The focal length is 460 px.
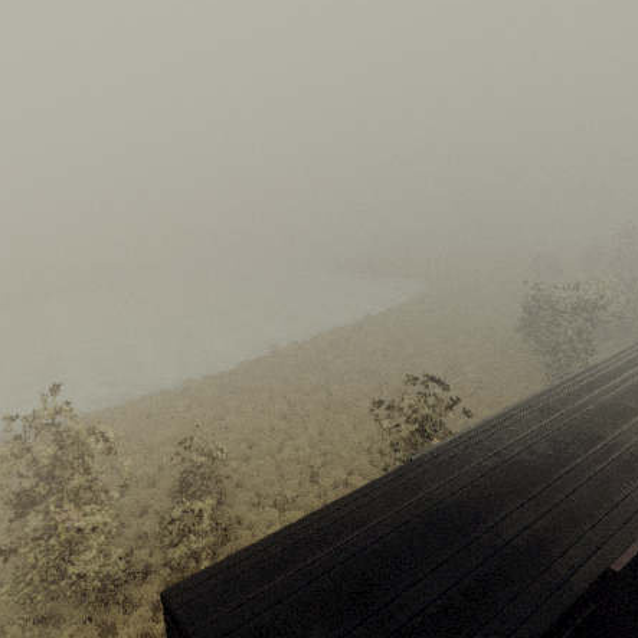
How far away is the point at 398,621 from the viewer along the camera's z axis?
19.7ft

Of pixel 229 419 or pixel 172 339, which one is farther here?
pixel 172 339

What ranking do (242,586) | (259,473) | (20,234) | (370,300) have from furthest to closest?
(20,234)
(370,300)
(259,473)
(242,586)

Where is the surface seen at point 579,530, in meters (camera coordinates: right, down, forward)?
(4.02, 3.32, 7.81)

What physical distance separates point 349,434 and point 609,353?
61.4 feet

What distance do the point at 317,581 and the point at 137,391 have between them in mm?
22616

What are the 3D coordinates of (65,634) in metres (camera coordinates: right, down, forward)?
(-6.31, 7.84, 10.81)

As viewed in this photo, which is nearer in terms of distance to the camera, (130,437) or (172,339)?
(130,437)

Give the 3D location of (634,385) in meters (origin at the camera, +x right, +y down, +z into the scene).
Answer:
(7.87, 1.68, 12.76)

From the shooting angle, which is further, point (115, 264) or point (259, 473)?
point (115, 264)

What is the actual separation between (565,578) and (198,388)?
21281 mm

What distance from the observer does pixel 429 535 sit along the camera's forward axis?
7.40m

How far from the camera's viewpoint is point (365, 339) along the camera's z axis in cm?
3334

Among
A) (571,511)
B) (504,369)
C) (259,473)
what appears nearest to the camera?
(571,511)

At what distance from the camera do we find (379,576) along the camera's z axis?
6588 millimetres

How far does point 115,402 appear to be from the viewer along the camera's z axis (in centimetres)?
2474

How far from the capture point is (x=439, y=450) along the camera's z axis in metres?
10.1
